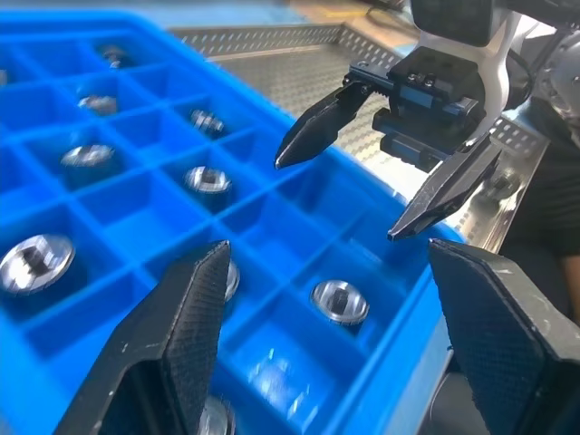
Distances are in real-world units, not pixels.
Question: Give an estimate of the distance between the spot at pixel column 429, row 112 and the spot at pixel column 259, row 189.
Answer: Close to 4.7 inches.

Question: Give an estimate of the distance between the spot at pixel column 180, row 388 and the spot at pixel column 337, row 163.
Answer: Close to 8.5 inches.

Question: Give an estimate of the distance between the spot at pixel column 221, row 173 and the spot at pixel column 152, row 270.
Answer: Close to 3.8 inches.

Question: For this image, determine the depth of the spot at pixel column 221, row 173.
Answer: Its depth is about 10.2 inches.

